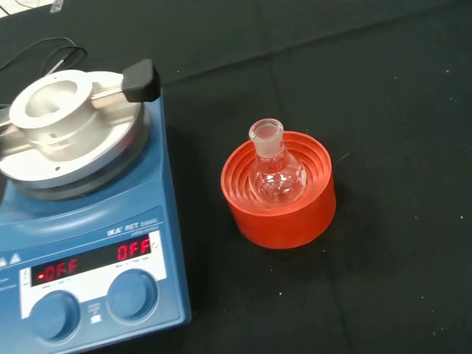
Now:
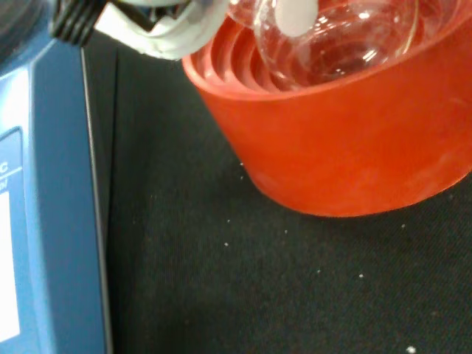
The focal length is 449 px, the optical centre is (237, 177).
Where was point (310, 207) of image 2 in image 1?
[262, 244]
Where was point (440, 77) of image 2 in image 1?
[305, 215]
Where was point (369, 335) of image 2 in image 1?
[274, 290]
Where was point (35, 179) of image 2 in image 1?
[169, 227]
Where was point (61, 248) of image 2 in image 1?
[177, 253]
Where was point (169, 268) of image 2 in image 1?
[205, 260]
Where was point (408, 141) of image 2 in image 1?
[295, 231]
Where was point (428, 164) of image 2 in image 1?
[302, 237]
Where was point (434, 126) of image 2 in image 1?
[304, 227]
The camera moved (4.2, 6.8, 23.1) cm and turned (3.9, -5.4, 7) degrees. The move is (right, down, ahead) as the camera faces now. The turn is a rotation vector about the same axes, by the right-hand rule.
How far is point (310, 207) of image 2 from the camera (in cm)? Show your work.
Match in image 1: (262, 244)
Lens distortion: small
Without the rotation = (262, 244) rotated by (-3.9, 5.4, -7) degrees = (315, 270)
Parallax in y = 270 - 207 = 63 px
Pixels from centre = 270 - 177 = 93 px
Depth = (focal length * move down - pixels from centre * move ahead) / parallax = (449 * 6.8 - 93 * 23.1) / 63 = (3053.2 - 2148.3) / 63 = 904.9 / 63 = 14.4 cm
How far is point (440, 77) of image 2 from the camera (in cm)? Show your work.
Match in image 1: (305, 215)
Lens distortion: small
Without the rotation = (305, 215) rotated by (-3.9, 5.4, -7) degrees = (356, 236)
Parallax in y = 236 - 77 = 159 px
Pixels from centre = 236 - 177 = 59 px
Depth = (focal length * move down - pixels from centre * move ahead) / parallax = (449 * 6.8 - 59 * 23.1) / 159 = (3053.2 - 1362.9) / 159 = 1690.3 / 159 = 10.6 cm
